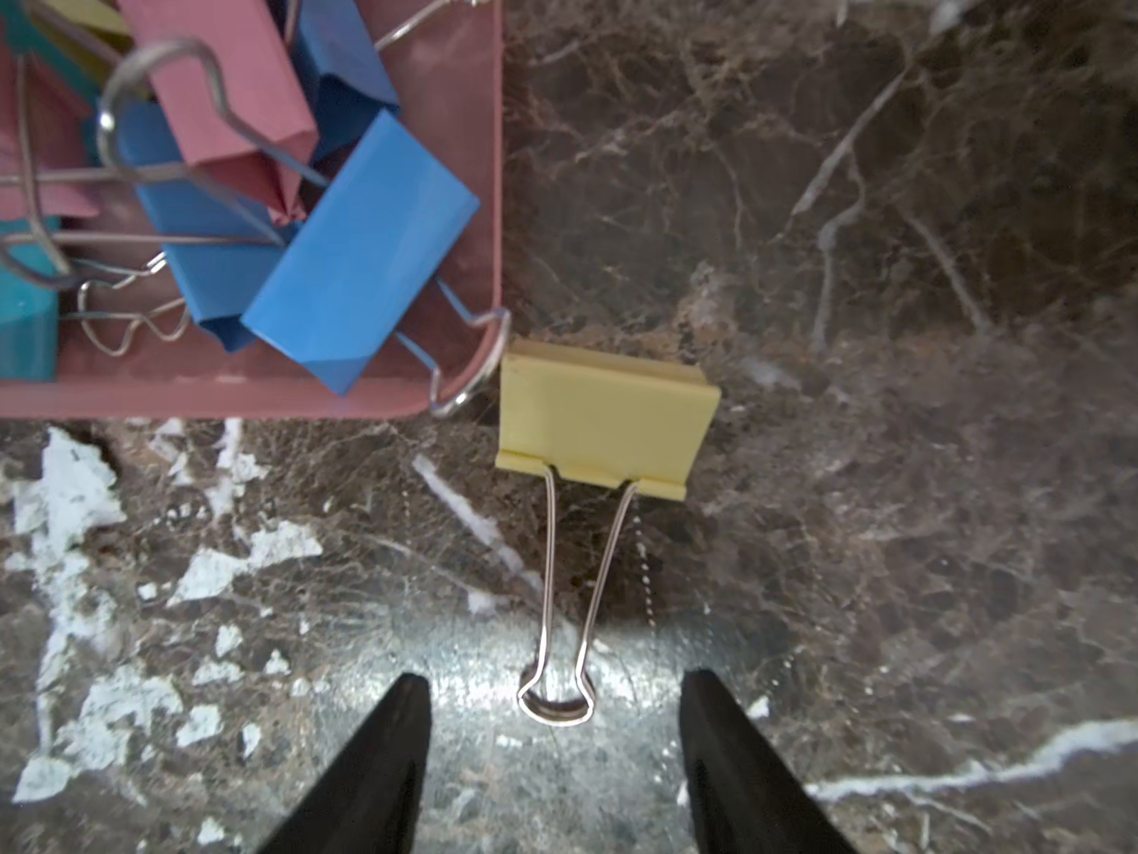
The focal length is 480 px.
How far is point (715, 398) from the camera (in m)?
0.108
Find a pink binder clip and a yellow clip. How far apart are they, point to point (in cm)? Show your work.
Pink binder clip: at (2, 200), depth ~ 11.6 cm
Yellow clip: at (604, 416), depth ~ 11.5 cm
Offset in the image plane ~ 15.5 cm
Depth offset = 11.6 - 11.5 = 0.1 cm
Straight-line distance = sqrt(offset in the image plane**2 + depth offset**2) = sqrt(15.5**2 + 0.1**2) = 15.5 cm
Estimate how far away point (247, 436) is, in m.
0.135
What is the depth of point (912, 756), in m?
0.135
